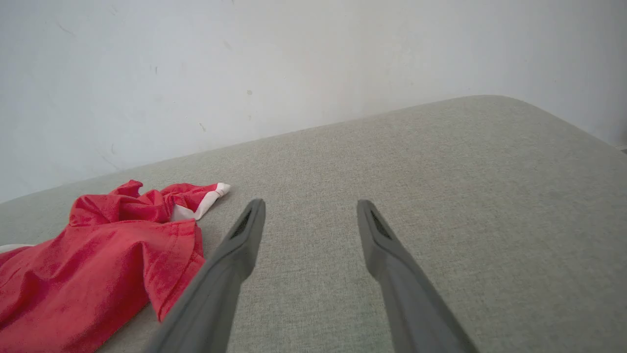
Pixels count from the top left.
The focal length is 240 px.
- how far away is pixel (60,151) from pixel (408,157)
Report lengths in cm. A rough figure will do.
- Roughly 73 cm
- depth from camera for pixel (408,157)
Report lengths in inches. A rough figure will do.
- Roughly 10 in
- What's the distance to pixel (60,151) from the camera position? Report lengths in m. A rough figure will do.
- Roughly 0.53 m
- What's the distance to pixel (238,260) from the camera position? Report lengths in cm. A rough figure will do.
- Roughly 8 cm
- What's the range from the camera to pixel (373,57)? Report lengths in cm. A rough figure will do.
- Roughly 44 cm
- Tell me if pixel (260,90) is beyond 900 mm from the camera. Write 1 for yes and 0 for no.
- 0
